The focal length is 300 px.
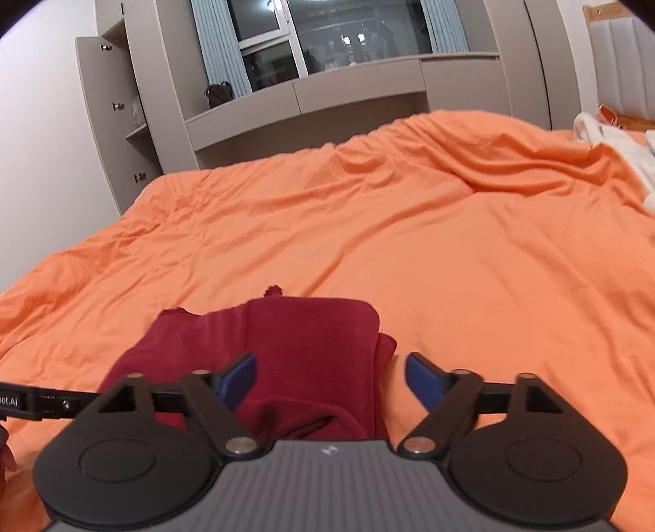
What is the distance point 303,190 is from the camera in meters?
0.718

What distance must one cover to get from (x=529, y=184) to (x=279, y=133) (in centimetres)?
158.1

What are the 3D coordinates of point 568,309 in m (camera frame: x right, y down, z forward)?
(0.235, 0.025, 0.231)

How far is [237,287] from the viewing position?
438 mm

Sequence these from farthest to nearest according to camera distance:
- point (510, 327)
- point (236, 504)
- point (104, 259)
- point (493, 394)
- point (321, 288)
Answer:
point (104, 259) > point (321, 288) > point (510, 327) > point (493, 394) > point (236, 504)

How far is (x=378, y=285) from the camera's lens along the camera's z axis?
1.165 ft

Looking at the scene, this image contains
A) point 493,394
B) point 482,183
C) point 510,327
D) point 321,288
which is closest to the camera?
point 493,394

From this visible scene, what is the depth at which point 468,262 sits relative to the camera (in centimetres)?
34.6

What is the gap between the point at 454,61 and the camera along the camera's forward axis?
46.86 inches

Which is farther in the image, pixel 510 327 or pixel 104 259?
pixel 104 259

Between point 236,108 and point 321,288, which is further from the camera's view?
point 236,108

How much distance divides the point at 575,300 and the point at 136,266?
2.769ft

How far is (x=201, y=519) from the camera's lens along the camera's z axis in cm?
3.4

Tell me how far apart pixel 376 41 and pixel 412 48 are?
288mm

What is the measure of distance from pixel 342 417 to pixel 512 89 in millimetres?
1858

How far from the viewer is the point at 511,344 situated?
0.733 feet

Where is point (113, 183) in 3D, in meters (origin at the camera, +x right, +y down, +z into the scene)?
(-1.414, -0.662, 1.537)

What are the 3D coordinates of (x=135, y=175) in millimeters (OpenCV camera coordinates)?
(-1372, -766, 1725)

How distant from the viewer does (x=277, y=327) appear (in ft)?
0.818

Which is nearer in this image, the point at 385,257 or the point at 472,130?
the point at 385,257

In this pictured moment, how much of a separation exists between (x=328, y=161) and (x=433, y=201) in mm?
317

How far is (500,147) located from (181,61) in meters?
1.991

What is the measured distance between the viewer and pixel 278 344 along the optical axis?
0.234 meters
